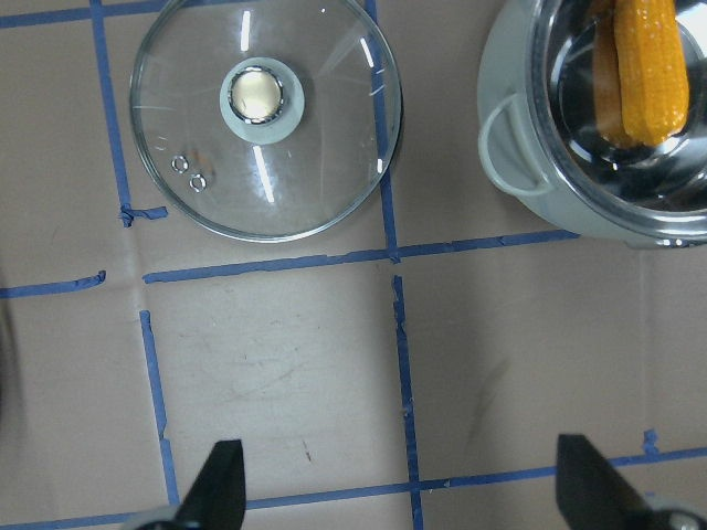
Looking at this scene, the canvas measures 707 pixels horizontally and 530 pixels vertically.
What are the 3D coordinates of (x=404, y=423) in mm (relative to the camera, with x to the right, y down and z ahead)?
(46, 157, 504)

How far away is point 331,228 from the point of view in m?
0.476

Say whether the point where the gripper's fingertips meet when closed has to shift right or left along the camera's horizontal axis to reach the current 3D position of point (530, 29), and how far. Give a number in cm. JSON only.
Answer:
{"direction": "right", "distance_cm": 9.9}

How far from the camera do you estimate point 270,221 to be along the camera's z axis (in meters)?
0.474

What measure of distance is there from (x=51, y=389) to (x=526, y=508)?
0.485 meters

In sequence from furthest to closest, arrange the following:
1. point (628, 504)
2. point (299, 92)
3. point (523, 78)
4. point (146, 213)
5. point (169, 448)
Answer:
point (169, 448)
point (146, 213)
point (299, 92)
point (523, 78)
point (628, 504)

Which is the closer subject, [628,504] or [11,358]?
[628,504]

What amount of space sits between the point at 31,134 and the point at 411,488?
0.491 m

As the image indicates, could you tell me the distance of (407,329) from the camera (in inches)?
19.33

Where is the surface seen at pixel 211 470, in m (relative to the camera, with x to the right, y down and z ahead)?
(-0.036, 0.051, 0.127)

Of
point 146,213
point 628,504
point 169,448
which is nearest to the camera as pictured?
point 628,504

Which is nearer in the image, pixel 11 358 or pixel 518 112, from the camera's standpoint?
pixel 518 112

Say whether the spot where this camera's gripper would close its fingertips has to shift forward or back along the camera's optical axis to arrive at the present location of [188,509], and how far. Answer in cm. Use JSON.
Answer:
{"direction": "back", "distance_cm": 4.9}

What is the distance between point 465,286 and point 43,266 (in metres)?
0.395

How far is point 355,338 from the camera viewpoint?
491 mm

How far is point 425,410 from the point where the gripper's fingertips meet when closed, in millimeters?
357

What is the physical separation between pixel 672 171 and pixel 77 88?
0.519 metres

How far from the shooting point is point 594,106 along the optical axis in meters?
0.419

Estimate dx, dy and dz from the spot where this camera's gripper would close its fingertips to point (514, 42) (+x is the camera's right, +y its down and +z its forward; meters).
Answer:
(0.095, -0.210, 0.188)

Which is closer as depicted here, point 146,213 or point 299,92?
point 299,92

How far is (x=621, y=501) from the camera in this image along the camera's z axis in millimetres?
110

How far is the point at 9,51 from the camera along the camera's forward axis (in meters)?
0.447

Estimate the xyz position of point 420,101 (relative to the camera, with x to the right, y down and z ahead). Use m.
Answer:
(0.056, -0.148, 0.462)

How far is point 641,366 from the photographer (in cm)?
50.2

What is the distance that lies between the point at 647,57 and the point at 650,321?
251mm

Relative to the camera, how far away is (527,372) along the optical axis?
500mm

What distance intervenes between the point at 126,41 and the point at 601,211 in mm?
415
